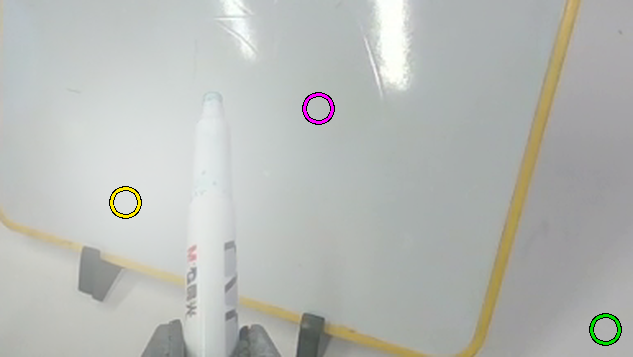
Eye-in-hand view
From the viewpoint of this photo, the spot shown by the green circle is 43.2 cm away.
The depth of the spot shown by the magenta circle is 39.1 cm.
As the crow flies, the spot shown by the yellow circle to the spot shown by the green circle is 30.0 cm.
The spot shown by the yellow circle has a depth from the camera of 44.3 cm.
